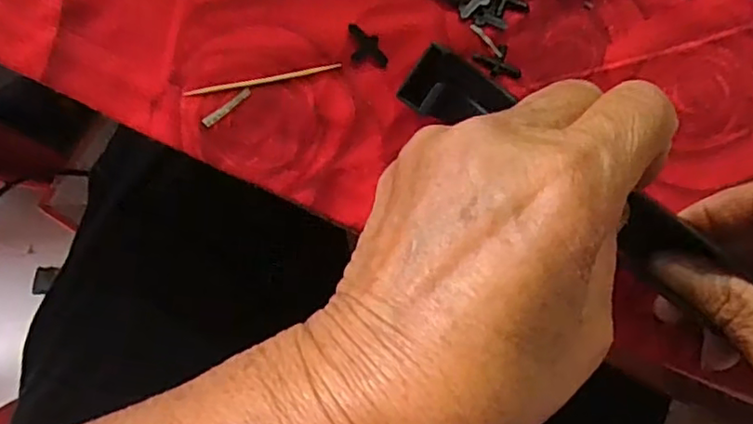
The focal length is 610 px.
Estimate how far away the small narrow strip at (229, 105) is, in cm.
24.1
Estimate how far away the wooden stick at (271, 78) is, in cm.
24.3
